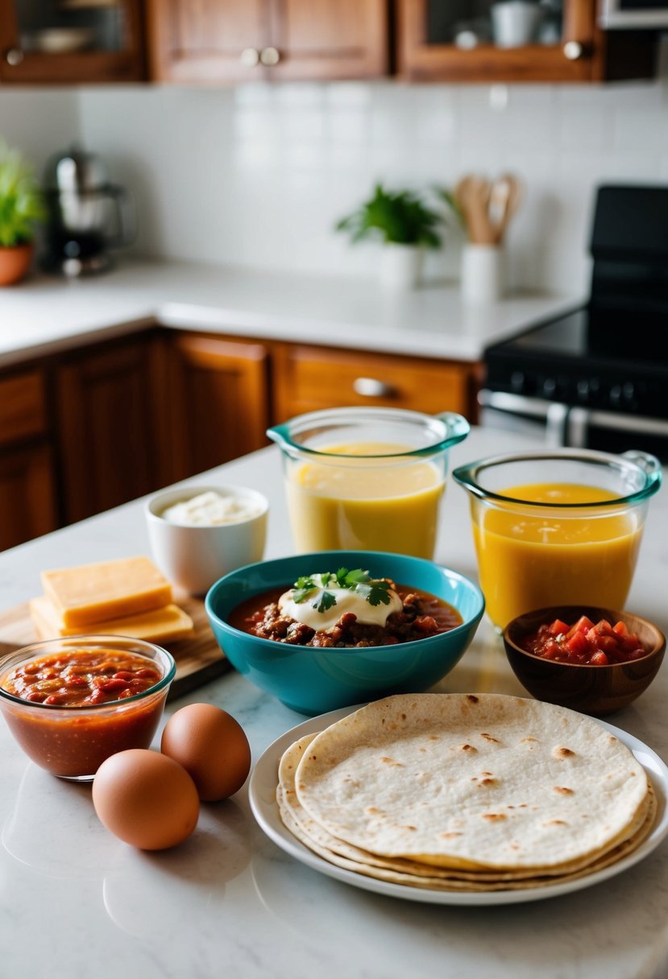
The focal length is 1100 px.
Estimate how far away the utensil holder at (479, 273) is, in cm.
309.2
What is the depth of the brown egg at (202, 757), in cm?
93.8
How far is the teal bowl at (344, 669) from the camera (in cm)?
104.2
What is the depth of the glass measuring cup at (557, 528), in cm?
120.9
